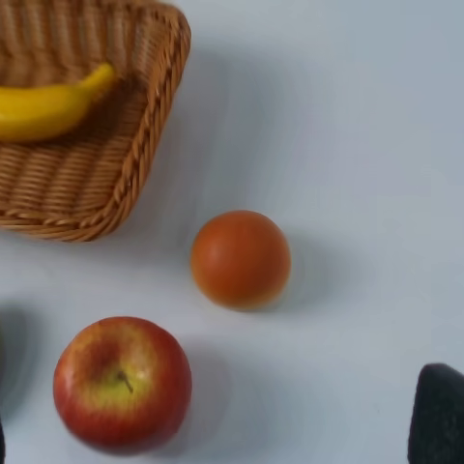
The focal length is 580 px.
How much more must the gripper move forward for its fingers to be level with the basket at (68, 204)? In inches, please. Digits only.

12.0

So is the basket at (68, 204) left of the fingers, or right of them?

left

